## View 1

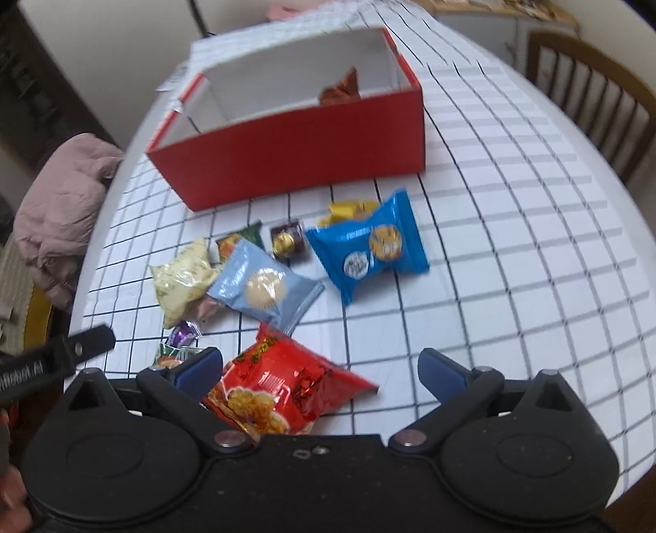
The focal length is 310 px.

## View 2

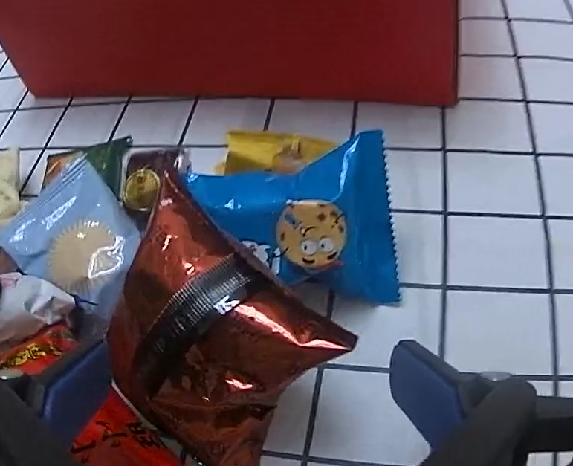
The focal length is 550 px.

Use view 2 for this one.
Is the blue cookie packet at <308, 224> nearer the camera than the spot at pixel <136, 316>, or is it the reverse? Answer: the spot at pixel <136, 316>
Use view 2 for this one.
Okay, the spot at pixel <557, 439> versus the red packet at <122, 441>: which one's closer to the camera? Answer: the spot at pixel <557, 439>
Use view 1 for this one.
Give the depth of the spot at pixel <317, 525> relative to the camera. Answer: about 3.6 cm
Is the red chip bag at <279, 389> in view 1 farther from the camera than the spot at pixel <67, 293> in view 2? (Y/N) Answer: N
